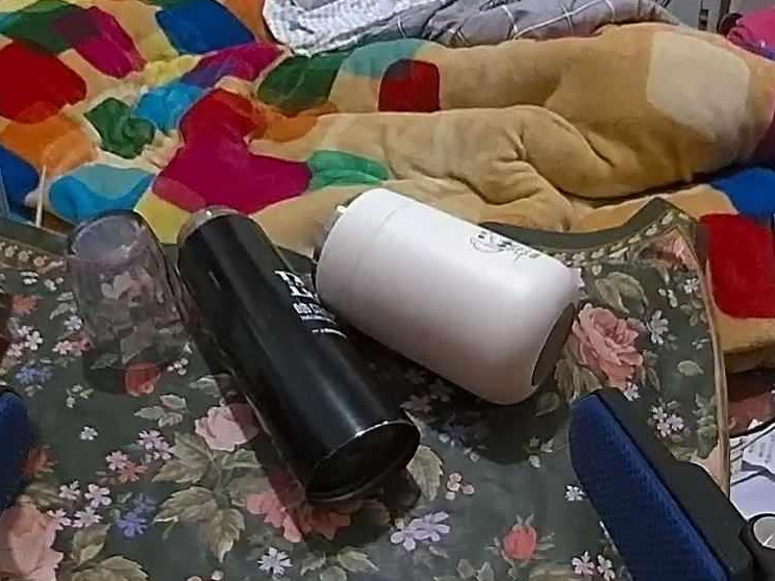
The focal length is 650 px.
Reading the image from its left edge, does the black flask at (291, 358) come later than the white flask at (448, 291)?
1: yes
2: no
2

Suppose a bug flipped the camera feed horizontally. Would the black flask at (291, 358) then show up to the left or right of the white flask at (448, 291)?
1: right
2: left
1

